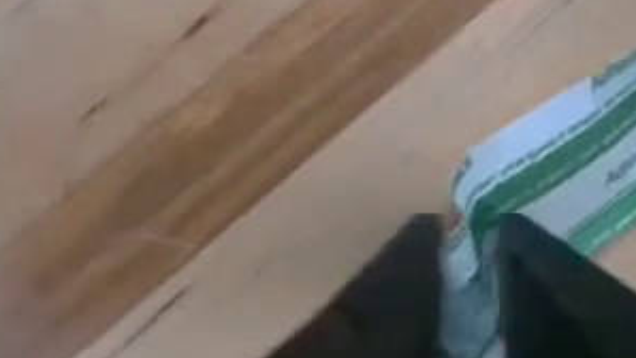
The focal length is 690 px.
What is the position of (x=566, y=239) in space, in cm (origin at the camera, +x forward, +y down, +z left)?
(11.4, 1.0, -4.2)

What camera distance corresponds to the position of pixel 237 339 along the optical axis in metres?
0.100

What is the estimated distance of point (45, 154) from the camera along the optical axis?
8.2 centimetres

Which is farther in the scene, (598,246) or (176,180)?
(598,246)

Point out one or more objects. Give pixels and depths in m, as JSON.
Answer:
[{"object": "flat narrow white-and-green paper strip", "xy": [611, 152], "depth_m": 0.110}]

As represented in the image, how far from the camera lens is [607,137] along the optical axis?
0.355 feet

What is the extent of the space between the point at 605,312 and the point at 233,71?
1.98 inches

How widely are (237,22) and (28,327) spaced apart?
0.147 ft

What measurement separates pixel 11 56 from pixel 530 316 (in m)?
0.066

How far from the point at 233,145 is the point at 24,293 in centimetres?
3.0

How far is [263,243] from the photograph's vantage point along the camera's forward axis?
0.096m

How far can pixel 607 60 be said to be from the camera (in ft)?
0.336

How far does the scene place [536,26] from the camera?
0.315 ft

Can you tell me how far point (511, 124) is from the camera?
10.1cm

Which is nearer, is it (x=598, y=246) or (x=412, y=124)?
(x=412, y=124)

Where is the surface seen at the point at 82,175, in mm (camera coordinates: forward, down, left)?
(85, -1, 27)

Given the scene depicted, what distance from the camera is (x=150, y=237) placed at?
0.090 meters
